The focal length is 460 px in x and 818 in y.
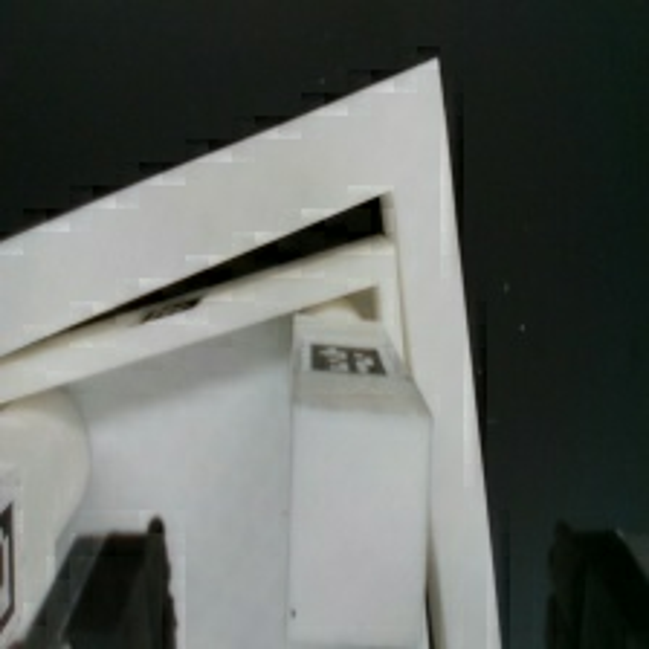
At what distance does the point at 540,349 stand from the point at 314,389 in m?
0.13

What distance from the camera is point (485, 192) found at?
0.608ft

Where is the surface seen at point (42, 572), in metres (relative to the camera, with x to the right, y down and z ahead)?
(-0.092, 0.046, 0.147)

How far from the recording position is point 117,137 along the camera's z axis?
0.572 ft

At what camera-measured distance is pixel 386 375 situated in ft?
0.38

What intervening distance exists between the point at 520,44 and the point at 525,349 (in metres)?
0.07

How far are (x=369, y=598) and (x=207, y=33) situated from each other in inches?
5.19

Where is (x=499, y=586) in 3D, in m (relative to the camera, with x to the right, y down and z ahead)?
(0.075, 0.066, 0.202)

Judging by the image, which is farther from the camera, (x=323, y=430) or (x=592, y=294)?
(x=592, y=294)

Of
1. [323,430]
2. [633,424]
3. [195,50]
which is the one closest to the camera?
[323,430]

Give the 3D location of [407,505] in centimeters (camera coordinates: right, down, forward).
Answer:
(1.7, 2.2, 9.7)

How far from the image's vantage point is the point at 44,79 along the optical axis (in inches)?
6.73

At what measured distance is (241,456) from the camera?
0.19m

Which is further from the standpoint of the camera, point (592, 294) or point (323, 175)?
point (592, 294)

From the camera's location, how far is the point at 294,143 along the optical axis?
0.15 metres

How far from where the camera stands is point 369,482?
97 mm

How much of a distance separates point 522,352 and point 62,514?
0.18 m

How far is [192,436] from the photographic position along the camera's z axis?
7.30 inches

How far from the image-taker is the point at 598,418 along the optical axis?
0.647 feet

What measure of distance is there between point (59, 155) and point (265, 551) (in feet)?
0.39

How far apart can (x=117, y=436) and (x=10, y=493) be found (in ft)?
0.17

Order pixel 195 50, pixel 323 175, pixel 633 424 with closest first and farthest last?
pixel 323 175
pixel 195 50
pixel 633 424

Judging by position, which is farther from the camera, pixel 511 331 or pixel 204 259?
pixel 511 331
